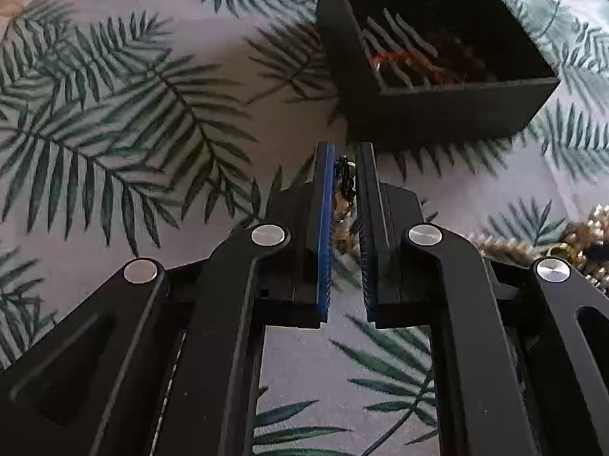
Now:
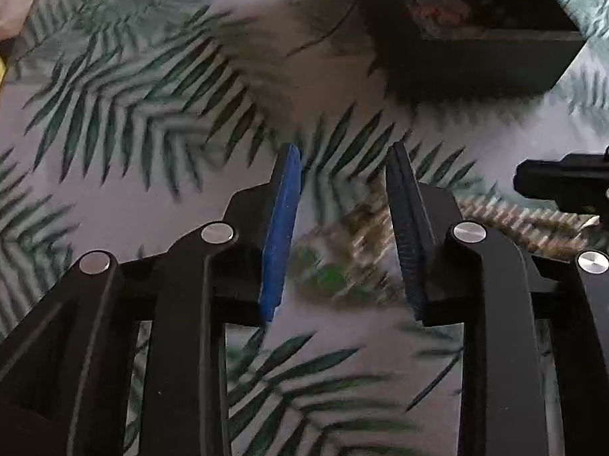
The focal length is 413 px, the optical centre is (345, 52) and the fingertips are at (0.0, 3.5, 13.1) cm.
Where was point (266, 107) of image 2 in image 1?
[224, 160]
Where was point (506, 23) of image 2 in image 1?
[475, 65]
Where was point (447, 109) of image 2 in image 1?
[410, 158]
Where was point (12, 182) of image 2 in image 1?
out of view
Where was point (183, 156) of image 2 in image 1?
[142, 210]
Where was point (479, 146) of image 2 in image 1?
[444, 196]
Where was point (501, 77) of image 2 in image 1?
[467, 123]
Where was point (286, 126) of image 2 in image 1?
[244, 180]
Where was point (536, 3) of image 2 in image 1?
[507, 42]
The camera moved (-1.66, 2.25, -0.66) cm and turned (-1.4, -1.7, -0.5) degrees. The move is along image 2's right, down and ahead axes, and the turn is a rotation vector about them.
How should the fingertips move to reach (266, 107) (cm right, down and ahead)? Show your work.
Same point in image 1: (224, 160)
Lens distortion: too large to triangulate
Depth ≈ 22.0 cm
Right of the camera = (x - centre x) * depth / focal length = (266 - 345) * 22.0 / 413 = -4.2 cm
Down from the camera = (y - centre y) * depth / focal length = (107 - 52) * 22.0 / 413 = 2.9 cm
From the fingertips = (right, down, depth) - fingertips = (-4.2, 2.9, 22.0) - (0.0, 3.5, 13.1) = (-4.2, -0.6, 8.9) cm
Is that point where the fingertips would close? no
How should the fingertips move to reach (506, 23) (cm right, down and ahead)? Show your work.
Same point in image 1: (475, 65)
Lens distortion: too large to triangulate
Depth ≈ 26.9 cm
Right of the camera ≈ 11.1 cm
Down from the camera ≈ -2.0 cm
From the fingertips = (right, down, depth) - fingertips = (11.1, -2.0, 26.9) - (0.0, 3.5, 13.1) = (11.1, -5.5, 13.8) cm
Is that point where the fingertips would close? no
